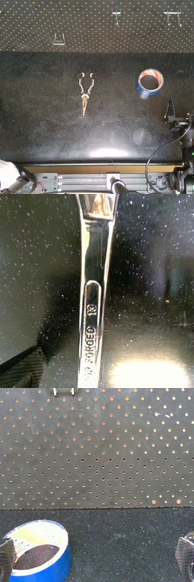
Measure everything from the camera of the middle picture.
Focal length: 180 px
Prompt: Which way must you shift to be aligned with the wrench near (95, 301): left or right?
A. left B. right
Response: A.

